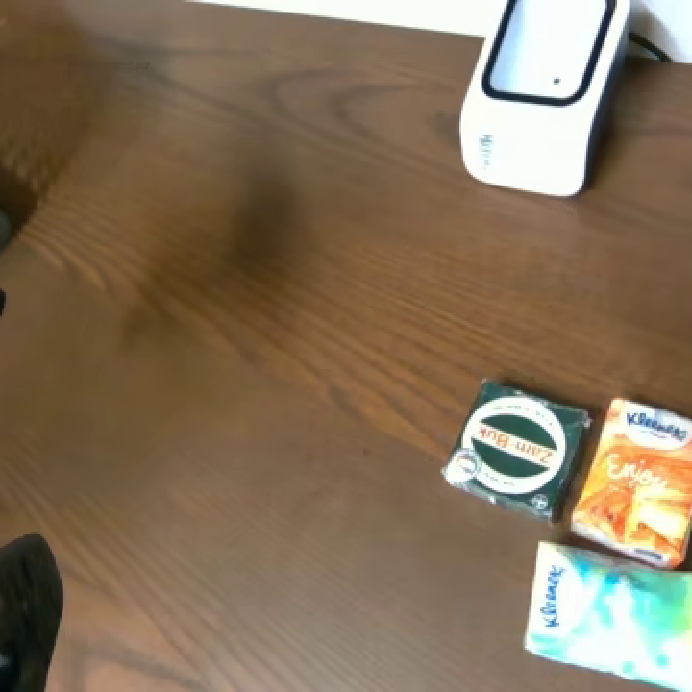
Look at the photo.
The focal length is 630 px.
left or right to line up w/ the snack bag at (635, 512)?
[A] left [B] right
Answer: [B]
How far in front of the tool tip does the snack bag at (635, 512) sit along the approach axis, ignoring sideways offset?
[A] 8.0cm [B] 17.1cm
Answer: [B]
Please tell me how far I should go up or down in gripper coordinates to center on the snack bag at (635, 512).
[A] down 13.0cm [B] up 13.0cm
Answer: [A]
